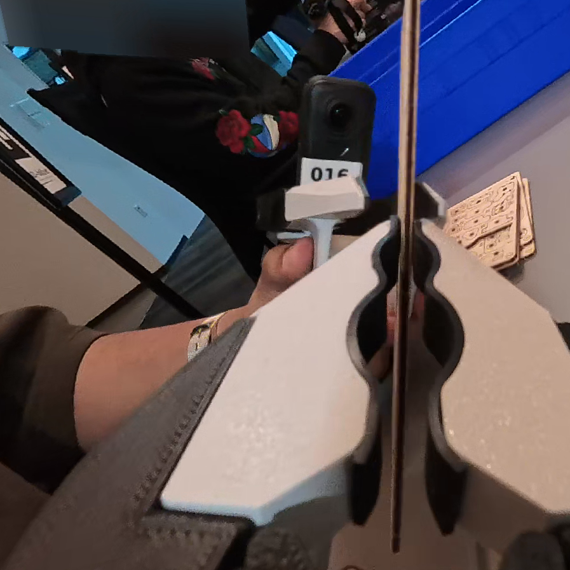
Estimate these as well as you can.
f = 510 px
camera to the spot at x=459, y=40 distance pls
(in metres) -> About 0.409 metres.
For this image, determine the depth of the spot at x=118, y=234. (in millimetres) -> About 4341 millimetres.
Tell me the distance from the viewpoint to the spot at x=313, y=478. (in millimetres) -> About 69 millimetres.
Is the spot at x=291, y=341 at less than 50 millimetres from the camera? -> No.
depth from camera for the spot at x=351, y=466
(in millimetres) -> About 70 millimetres.
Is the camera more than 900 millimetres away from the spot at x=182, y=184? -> Yes.
